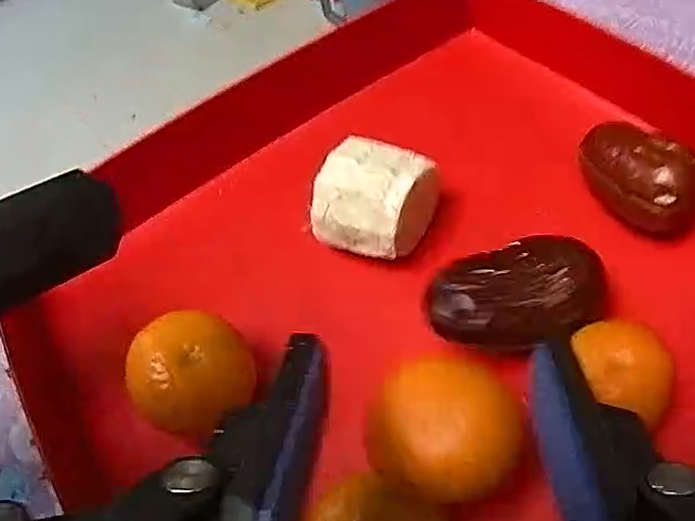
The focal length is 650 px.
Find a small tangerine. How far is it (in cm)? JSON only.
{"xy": [626, 370], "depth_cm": 14.7}
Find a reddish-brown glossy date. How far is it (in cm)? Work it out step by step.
Pixel: (644, 179)
Edge pixels: (618, 221), (662, 135)
Size in the image = √((662 − 618)² + (221 − 135)²) = 97 px
Real size ≈ 3.1 cm
Distance from the camera = focal length × real size / size in the image = 650 × 3.1 / 97 = 20.8 cm
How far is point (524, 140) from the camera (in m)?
0.242
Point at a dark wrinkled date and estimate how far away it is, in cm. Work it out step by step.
Pixel: (517, 292)
Edge pixels: (431, 326), (604, 270)
Size in the image = √((604 − 431)² + (326 − 270)²) = 182 px
Real size ≈ 4.9 cm
Distance from the camera = focal length × real size / size in the image = 650 × 4.9 / 182 = 17.5 cm
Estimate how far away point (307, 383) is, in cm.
10.2
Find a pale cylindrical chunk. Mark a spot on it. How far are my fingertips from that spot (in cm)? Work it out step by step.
Where the fingertips would meet: at (429, 362), depth ≈ 12.9 cm
Pale cylindrical chunk: at (374, 197), depth ≈ 19.3 cm
Forward = object depth − fingertip depth = 19.3 − 12.9 = 6.4 cm
Right of the fingertips ≈ -1.6 cm
Down from the fingertips ≈ -3.2 cm
Total distance = √(forward² + right² + down²) = √(6.4² + (-1.6)² + (-3.2)²) = 7.3 cm
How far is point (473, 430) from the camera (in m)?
0.140
